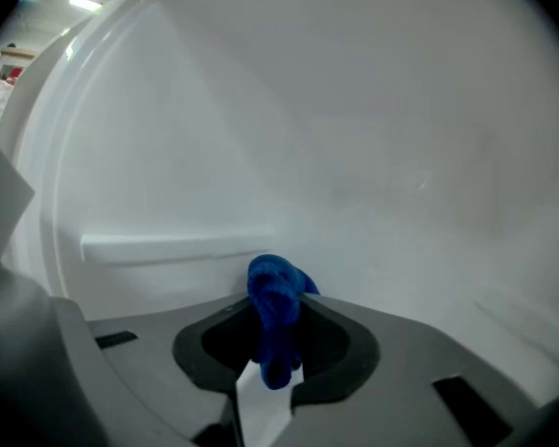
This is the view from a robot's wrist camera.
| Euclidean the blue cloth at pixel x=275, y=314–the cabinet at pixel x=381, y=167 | 5.4 inches |
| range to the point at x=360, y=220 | 4.5 inches |
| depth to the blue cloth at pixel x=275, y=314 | 3.6 inches |
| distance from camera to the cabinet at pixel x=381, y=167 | 4.1 inches |
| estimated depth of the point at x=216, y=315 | 2.7 inches |
